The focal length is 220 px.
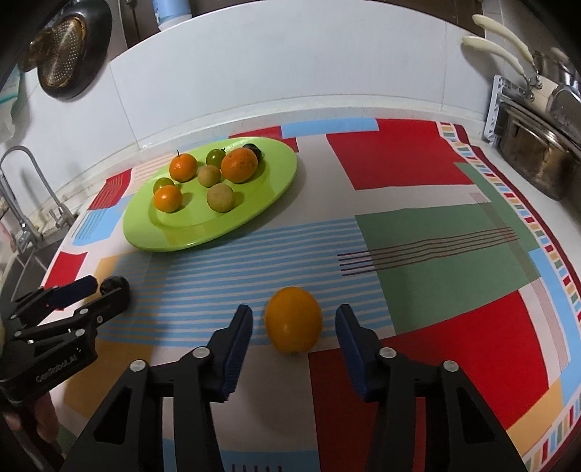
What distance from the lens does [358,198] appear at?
0.670 feet

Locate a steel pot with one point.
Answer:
[534, 153]

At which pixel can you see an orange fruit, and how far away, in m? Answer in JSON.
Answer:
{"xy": [293, 324], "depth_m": 0.107}

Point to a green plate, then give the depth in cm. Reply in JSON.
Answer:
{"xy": [276, 189], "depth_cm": 19.7}

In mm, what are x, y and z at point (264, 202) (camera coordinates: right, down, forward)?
(-24, -40, 185)

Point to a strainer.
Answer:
(67, 55)

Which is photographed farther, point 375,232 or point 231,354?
point 375,232

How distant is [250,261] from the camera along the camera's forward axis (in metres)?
0.169

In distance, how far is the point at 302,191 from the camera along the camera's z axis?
8.64 inches

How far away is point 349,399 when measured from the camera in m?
0.100

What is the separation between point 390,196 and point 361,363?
0.176m

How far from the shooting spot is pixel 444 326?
4.56 inches

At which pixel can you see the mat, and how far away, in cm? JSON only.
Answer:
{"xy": [418, 254], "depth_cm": 15.5}

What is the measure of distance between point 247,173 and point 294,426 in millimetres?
224

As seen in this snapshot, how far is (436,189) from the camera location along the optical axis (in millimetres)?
205

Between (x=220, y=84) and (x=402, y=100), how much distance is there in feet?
0.998

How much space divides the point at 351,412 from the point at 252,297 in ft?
0.320

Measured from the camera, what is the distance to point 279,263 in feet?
0.542

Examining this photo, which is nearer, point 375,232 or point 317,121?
point 375,232

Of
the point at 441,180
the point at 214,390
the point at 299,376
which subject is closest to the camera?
the point at 214,390

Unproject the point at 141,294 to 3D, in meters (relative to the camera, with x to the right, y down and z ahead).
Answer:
(-0.132, 0.039, 0.158)

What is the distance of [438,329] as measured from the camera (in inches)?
4.55
